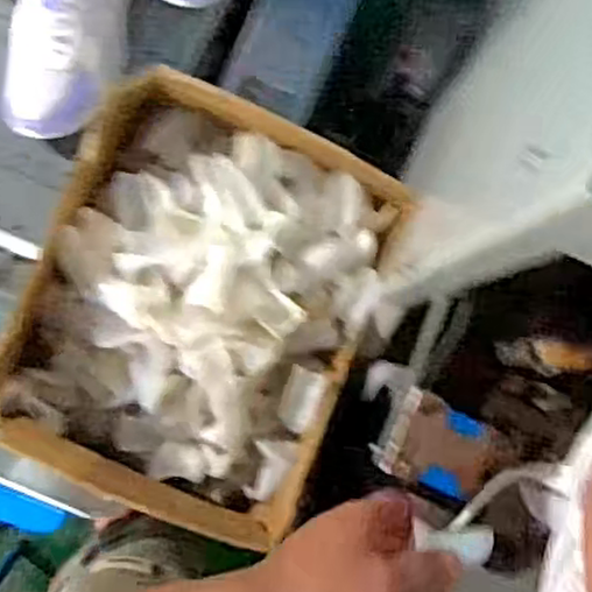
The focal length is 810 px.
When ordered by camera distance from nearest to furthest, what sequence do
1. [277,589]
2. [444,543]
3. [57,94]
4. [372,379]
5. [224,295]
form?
[277,589] < [444,543] < [224,295] < [372,379] < [57,94]

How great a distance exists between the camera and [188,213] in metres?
0.63

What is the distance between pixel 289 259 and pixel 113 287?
14.4 centimetres

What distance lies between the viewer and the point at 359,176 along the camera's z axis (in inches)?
26.95

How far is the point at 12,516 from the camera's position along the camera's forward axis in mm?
836

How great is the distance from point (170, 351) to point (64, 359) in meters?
0.09

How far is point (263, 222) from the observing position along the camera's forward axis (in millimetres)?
641

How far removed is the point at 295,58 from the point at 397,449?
425 mm

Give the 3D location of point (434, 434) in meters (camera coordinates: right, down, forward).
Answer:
(0.089, 0.089, 0.526)

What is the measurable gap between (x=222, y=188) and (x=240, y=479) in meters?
0.25

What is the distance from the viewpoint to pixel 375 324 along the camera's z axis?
661mm

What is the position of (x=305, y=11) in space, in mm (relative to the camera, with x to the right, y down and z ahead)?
(9, -275, 778)

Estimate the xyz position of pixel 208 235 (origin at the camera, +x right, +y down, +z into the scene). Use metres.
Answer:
(-0.069, -0.047, 0.627)

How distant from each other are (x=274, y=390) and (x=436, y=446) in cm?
18.4

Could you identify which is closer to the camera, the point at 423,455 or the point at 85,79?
the point at 423,455

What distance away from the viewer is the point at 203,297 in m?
0.60

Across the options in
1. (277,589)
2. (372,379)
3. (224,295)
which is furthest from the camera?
(372,379)

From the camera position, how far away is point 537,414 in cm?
71.7

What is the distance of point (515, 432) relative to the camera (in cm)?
72.2

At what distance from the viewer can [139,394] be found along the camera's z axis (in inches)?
24.85

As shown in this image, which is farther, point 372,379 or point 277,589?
point 372,379

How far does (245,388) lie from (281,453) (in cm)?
7.2
